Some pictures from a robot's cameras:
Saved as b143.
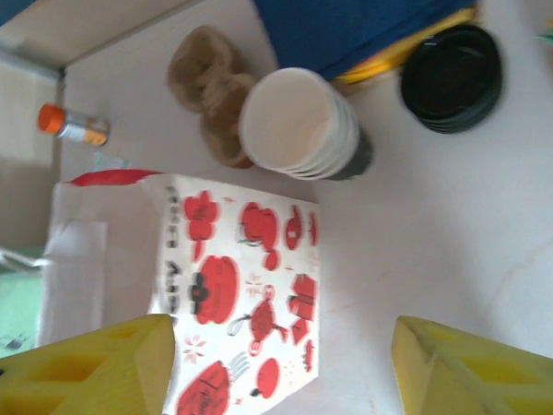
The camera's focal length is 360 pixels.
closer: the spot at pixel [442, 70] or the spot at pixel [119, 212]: The spot at pixel [119, 212]
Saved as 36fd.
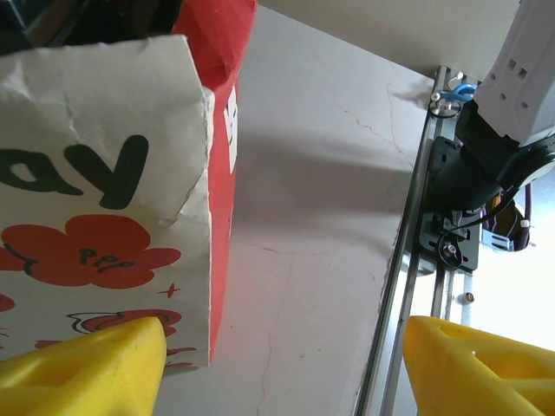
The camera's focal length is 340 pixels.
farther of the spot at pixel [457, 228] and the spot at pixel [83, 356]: The spot at pixel [457, 228]
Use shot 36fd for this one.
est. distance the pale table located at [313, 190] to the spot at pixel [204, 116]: 31.6 centimeters
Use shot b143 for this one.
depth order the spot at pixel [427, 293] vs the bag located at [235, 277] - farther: The spot at pixel [427, 293]
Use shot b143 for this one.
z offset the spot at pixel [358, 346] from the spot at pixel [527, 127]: 7.1 centimeters
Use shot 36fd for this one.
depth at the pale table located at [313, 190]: 38.5 centimeters
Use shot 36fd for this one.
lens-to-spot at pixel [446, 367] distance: 7.2 centimeters
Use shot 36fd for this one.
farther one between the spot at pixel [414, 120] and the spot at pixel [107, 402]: The spot at pixel [414, 120]
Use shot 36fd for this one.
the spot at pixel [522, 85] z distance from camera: 25.7 centimeters
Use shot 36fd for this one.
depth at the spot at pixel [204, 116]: 7.4 centimeters
